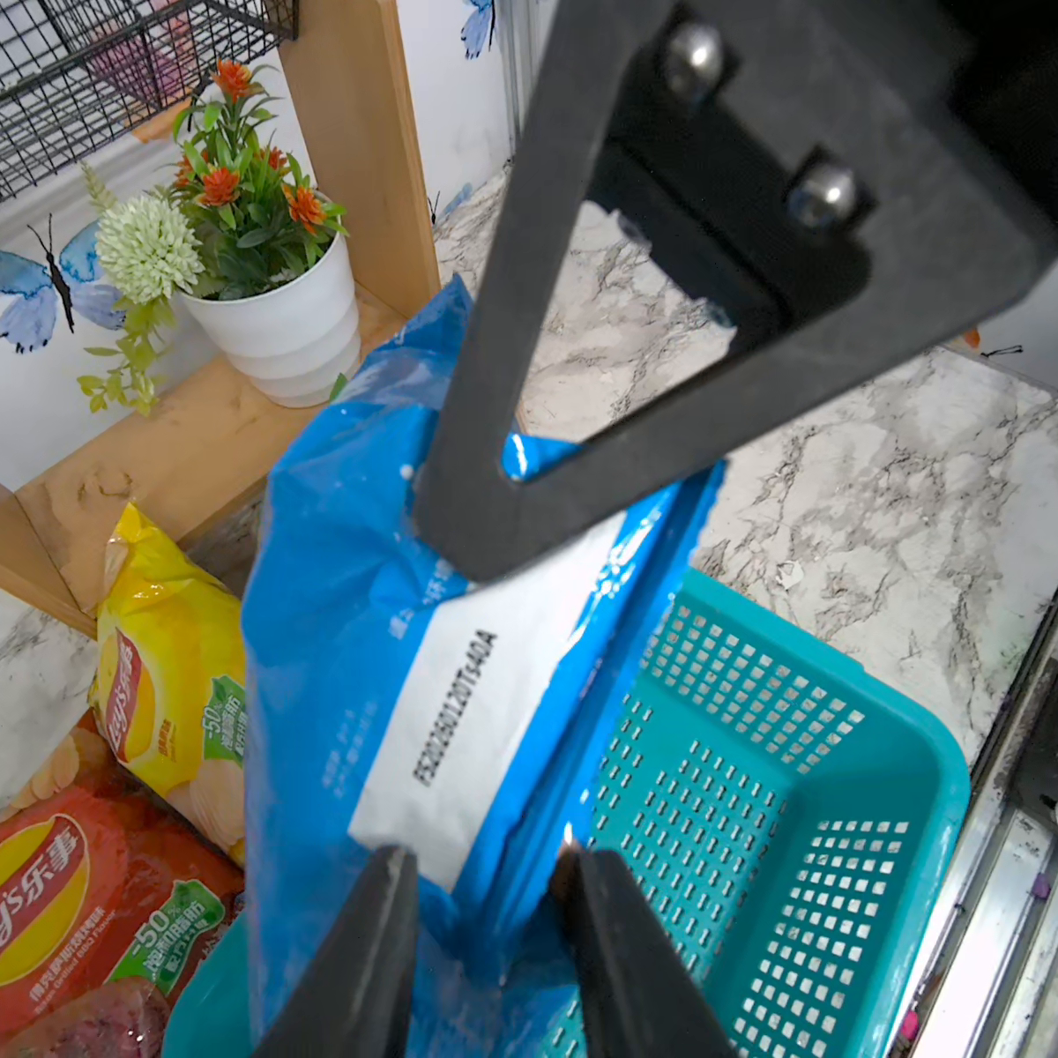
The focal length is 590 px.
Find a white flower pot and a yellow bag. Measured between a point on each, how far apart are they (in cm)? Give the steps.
White flower pot: pixel (287, 336), depth: about 42.2 cm
Yellow bag: pixel (170, 641), depth: about 35.6 cm
Difference across the image: about 19.9 cm
Depth difference = 42.2 - 35.6 = 6.6 cm
Total distance = sqrt(difference across the image^2 + depth difference^2) = sqrt(19.9^2 + 6.6^2) = 21.0 cm
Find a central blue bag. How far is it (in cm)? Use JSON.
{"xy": [435, 692], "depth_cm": 8.5}
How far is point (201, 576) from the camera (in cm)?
39.9
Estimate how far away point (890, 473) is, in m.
0.511
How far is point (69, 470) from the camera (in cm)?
49.1
